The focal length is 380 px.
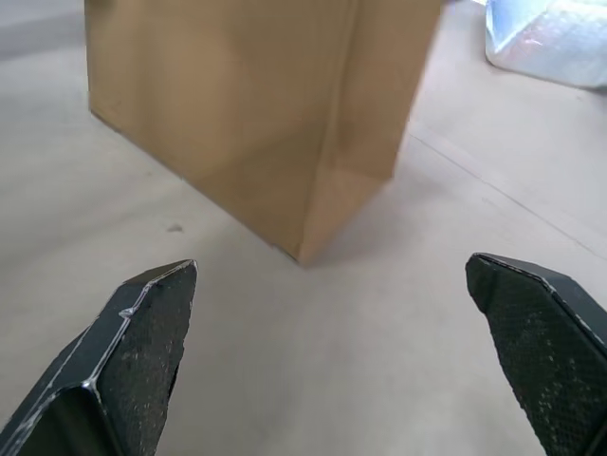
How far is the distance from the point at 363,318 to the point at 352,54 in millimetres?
116

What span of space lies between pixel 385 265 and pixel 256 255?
0.234ft

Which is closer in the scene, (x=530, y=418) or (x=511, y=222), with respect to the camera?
(x=530, y=418)

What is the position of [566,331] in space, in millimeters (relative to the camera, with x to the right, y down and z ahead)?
(48, 18, 65)

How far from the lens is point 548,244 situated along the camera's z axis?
0.798 feet

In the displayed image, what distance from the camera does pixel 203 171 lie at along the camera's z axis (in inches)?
8.47

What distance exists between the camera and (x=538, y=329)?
2.90 inches

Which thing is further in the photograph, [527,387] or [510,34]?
[510,34]

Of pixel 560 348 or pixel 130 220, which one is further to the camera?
pixel 130 220

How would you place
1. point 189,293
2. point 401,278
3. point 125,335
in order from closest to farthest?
point 125,335 < point 189,293 < point 401,278

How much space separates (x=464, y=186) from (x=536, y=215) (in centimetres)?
5.3

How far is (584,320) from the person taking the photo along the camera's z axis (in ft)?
0.21

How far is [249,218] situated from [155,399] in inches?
5.56

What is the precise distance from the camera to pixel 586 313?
0.212ft

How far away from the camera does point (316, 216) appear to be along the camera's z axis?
18.4 cm

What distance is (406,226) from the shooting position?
23.3 cm

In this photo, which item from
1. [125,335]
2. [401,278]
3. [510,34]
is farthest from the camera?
[510,34]

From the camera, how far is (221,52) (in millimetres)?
167

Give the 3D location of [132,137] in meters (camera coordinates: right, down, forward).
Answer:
(-0.109, -0.060, 0.245)

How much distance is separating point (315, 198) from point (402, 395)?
0.298 ft

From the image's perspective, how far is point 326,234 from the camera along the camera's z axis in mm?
209

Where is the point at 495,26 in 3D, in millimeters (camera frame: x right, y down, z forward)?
(225, -230, 420)

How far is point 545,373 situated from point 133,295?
0.266 ft
